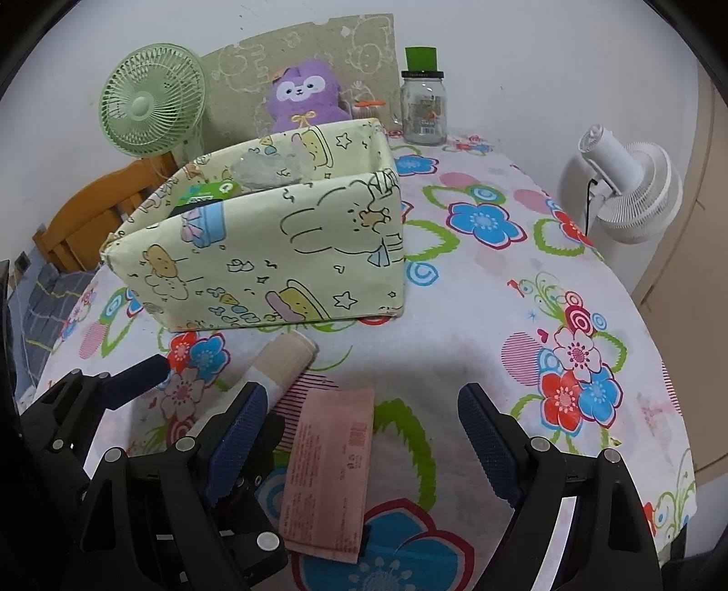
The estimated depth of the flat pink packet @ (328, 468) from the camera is 120 mm.
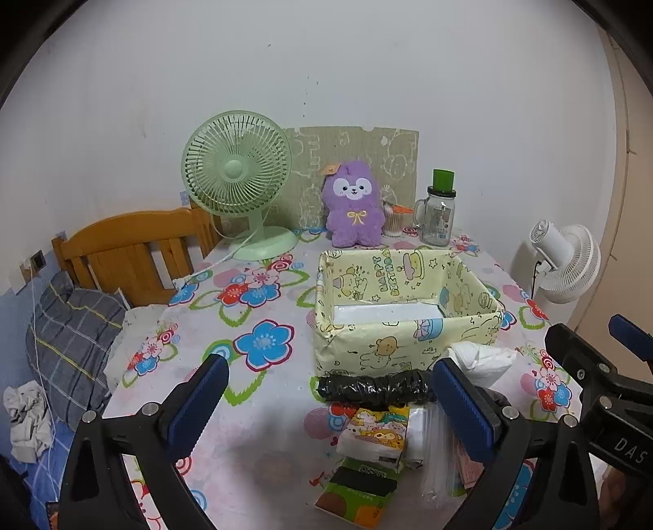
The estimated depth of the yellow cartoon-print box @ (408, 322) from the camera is 211 mm.
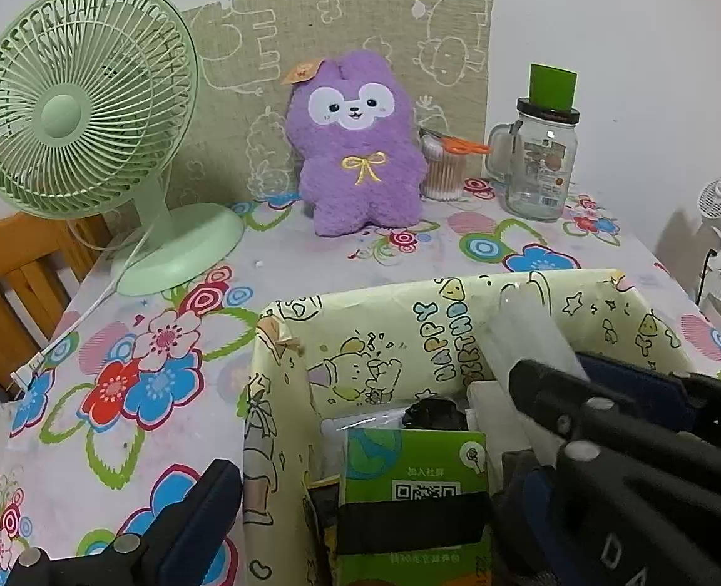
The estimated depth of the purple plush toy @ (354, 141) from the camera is 373 mm.
